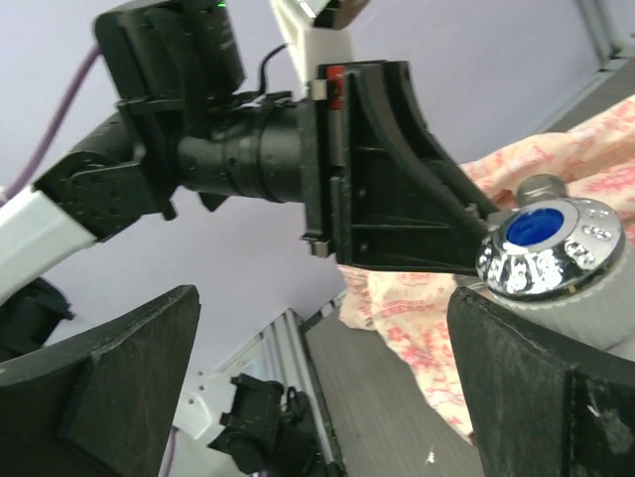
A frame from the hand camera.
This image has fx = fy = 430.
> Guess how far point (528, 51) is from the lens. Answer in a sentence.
From the lens, point (528, 51) is about 712 mm away.
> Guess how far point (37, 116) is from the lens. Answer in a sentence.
From the lens, point (37, 116) is about 619 mm away.
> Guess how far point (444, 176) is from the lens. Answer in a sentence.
From the lens, point (444, 176) is about 232 mm away.
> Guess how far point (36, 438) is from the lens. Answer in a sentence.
From the lens, point (36, 438) is about 69 mm away.
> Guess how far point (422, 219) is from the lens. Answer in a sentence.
From the lens, point (422, 219) is about 211 mm away.
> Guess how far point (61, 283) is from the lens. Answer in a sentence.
From the lens, point (61, 283) is about 709 mm away.
